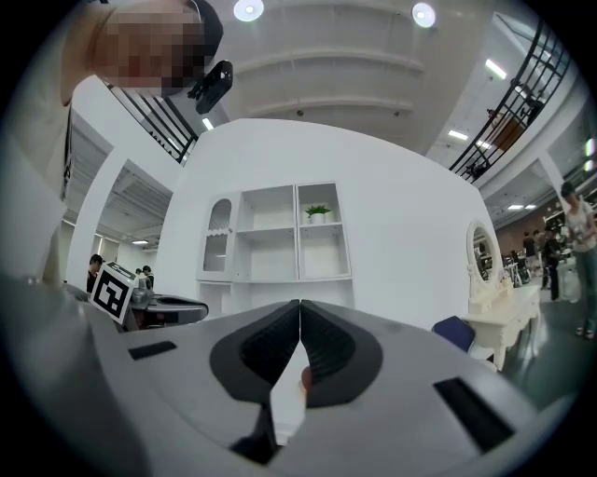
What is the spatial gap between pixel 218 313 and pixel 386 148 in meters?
2.303

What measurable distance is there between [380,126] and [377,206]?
16.741 ft

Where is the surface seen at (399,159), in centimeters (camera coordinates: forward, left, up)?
(124.4, -106.9, 80.6)

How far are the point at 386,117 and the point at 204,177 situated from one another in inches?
224.97

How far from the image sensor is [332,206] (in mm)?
1007

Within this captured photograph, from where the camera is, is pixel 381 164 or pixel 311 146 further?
pixel 311 146

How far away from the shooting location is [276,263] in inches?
41.13

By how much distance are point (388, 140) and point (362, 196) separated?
17.663 feet

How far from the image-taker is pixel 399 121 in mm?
3572

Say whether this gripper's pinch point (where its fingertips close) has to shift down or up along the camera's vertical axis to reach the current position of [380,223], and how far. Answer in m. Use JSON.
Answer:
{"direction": "up", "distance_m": 0.139}

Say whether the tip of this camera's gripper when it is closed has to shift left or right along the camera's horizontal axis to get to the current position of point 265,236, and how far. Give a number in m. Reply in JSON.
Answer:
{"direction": "left", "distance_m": 0.245}

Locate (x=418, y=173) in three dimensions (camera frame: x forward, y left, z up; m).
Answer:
(1.165, -1.233, 0.634)

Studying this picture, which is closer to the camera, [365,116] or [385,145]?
[385,145]

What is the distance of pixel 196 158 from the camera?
1654 mm

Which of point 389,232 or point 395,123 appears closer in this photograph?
point 389,232

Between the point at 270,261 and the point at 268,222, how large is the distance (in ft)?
1.078

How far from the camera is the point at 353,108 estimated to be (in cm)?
357.6

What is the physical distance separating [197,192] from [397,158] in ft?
7.461

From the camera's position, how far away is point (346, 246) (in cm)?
76.8

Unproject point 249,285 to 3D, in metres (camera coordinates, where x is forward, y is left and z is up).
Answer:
(0.988, 0.385, -0.387)

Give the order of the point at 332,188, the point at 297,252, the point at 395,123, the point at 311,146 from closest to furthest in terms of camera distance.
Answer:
1. the point at 297,252
2. the point at 332,188
3. the point at 311,146
4. the point at 395,123

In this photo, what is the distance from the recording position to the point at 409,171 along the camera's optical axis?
118.0 cm

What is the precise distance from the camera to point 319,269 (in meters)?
0.994

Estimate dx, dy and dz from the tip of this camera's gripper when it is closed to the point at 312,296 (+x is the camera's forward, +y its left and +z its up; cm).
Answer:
(83.6, -8.4, -39.0)

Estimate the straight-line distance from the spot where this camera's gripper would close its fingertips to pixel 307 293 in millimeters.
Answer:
926

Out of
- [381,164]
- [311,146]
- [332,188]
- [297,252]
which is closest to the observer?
[297,252]

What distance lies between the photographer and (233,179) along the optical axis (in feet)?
4.422
